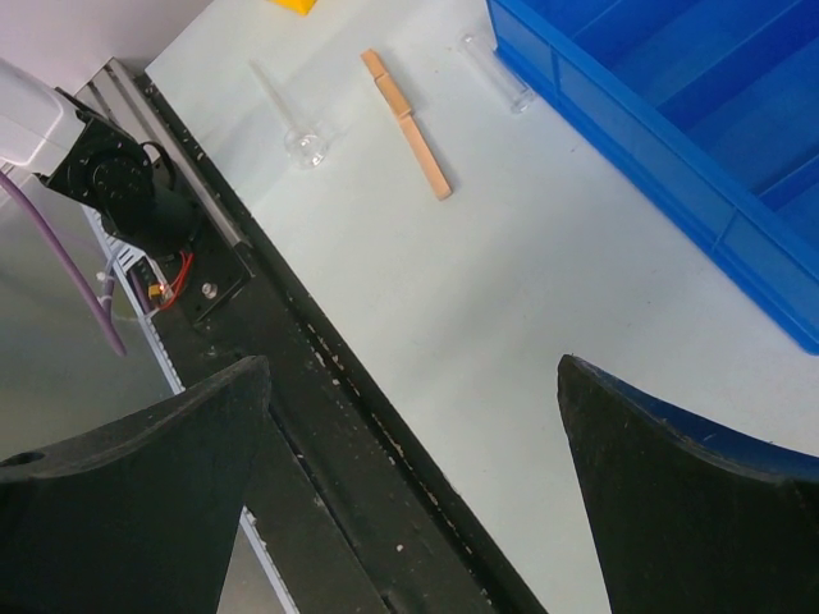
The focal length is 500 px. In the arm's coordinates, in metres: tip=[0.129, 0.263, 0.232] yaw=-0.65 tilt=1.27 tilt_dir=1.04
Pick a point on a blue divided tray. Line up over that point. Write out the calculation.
Blue divided tray: at (695, 92)
Where the gripper would land: (524, 440)
Error right in the image ≈ 0.134 m
Error up in the image ≈ 0.206 m
Image right, in the arm's axes = (cos(yaw), sin(yaw)) = (cos(-0.65), sin(-0.65)) = (0.796, -0.605)
Image up, in the arm's axes = (-sin(yaw), cos(yaw)) = (0.605, 0.796)
Move = error right × image right + error up × image up = 0.134 × (0.796, -0.605) + 0.206 × (0.605, 0.796) = (0.231, 0.083) m
New position = tip + move = (0.129, 0.263) + (0.231, 0.083) = (0.360, 0.346) m
Distance to move = √(0.231² + 0.083²) = 0.245 m
Lined up already (within 0.02 m)? 0.245 ≥ 0.02, so no
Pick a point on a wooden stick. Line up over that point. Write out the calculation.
Wooden stick: at (388, 88)
Where the gripper would land: (524, 440)
Error right in the image ≈ -0.092 m
Error up in the image ≈ 0.307 m
Image right, in the arm's axes = (cos(yaw), sin(yaw)) = (cos(-0.65), sin(-0.65)) = (0.796, -0.605)
Image up, in the arm's axes = (-sin(yaw), cos(yaw)) = (0.605, 0.796)
Move = error right × image right + error up × image up = -0.092 × (0.796, -0.605) + 0.307 × (0.605, 0.796) = (0.113, 0.300) m
New position = tip + move = (0.129, 0.263) + (0.113, 0.300) = (0.242, 0.563) m
Distance to move = √(0.113² + 0.300²) = 0.321 m
Lined up already (within 0.02 m)? 0.321 ≥ 0.02, so no
